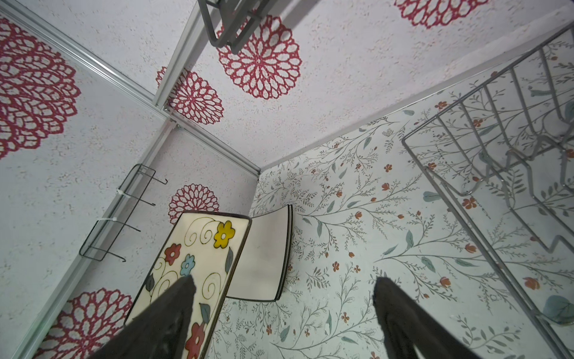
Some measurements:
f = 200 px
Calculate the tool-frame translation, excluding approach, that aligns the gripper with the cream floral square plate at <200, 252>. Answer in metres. left by 0.152 / down by 0.198
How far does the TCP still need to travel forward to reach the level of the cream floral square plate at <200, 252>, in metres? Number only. 0.210
